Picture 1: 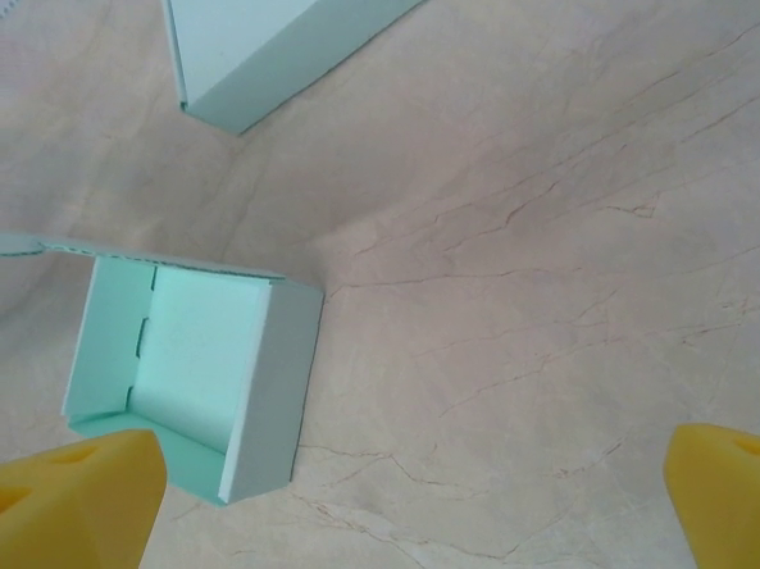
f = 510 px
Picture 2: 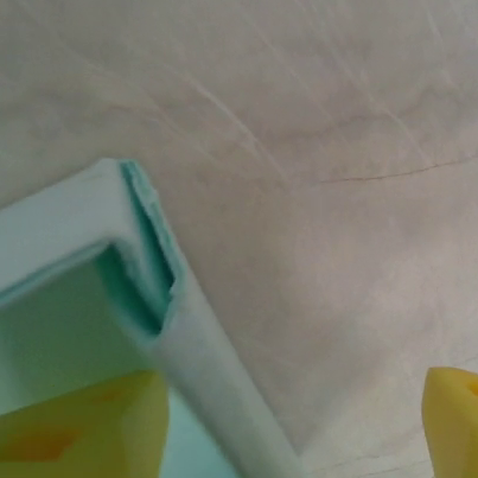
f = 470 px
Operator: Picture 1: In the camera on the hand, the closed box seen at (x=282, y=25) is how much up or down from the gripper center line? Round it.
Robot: up: 7 centimetres
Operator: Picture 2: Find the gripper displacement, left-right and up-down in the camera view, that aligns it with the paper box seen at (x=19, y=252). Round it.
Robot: left: 4 centimetres, up: 4 centimetres
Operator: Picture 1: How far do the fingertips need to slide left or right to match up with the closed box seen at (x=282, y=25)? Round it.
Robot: left: 6 centimetres
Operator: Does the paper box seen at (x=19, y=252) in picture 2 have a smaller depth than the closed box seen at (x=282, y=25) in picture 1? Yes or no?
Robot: yes
